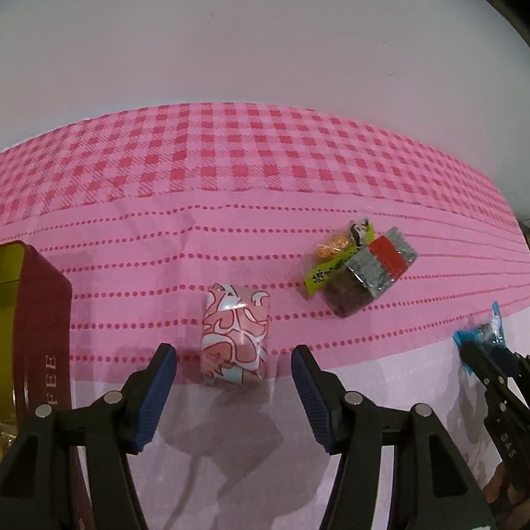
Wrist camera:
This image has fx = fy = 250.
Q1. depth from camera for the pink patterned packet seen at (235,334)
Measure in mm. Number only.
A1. 114

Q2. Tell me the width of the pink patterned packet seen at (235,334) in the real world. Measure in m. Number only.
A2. 0.030

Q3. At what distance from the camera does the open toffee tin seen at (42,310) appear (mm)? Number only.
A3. 106

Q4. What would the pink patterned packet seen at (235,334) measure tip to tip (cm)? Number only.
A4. 4.7

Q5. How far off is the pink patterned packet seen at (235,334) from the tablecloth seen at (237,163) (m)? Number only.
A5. 0.149

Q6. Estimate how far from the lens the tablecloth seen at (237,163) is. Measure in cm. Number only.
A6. 19.6

